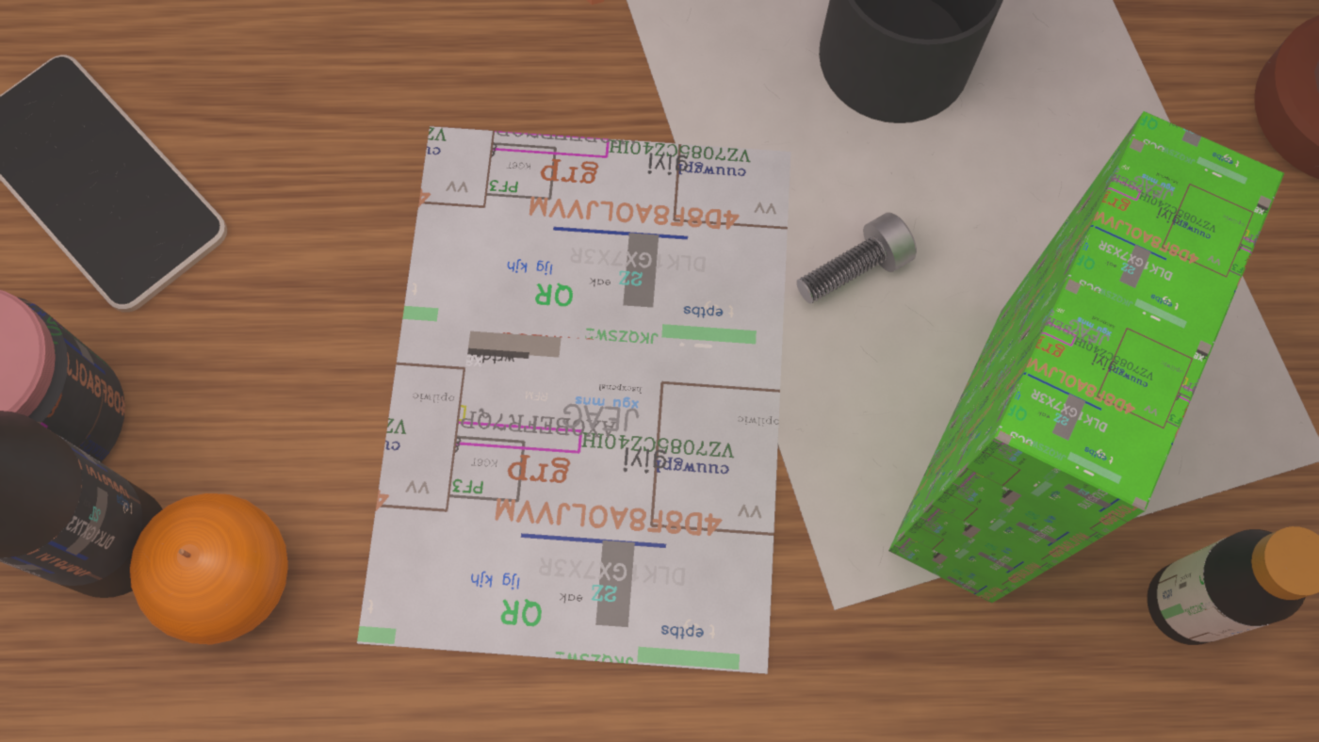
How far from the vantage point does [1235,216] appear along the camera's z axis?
517mm

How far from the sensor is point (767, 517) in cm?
70.6

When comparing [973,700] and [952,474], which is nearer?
[952,474]

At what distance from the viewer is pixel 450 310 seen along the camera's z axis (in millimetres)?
740

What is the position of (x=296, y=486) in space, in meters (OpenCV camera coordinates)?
(-0.193, 0.061, 0.710)

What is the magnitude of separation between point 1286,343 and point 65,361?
64.2cm

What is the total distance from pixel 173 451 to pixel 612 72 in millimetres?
329

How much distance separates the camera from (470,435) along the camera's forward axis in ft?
2.355

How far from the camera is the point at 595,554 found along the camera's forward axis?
0.698 m

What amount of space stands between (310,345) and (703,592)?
0.834 feet

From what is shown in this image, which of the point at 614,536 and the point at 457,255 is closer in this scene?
the point at 614,536

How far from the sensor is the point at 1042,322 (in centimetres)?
51.8

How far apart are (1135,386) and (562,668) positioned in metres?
0.327

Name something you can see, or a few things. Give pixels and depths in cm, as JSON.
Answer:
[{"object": "phone", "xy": [101, 185], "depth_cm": 75.4}, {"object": "bottle", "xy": [1235, 585], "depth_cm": 60.2}]

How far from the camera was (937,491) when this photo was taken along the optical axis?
23.50 inches

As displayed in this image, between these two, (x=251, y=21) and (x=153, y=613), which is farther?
(x=251, y=21)

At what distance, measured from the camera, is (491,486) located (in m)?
0.709

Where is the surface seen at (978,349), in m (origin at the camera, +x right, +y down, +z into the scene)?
(0.176, -0.012, 0.737)
